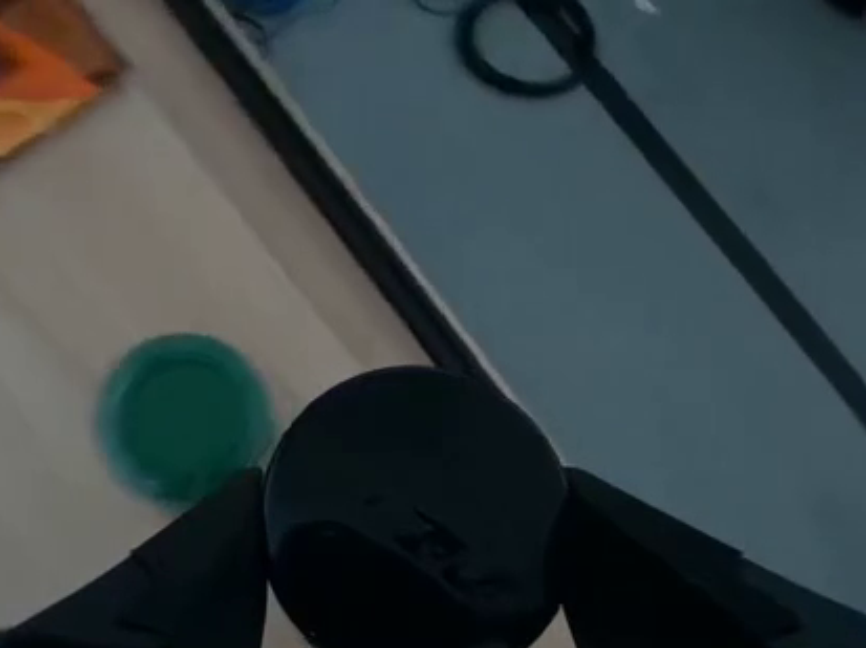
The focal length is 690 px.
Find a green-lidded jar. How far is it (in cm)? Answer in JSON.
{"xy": [185, 416], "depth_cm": 18.3}
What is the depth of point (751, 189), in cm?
148.7
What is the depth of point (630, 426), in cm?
133.9
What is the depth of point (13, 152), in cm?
28.5
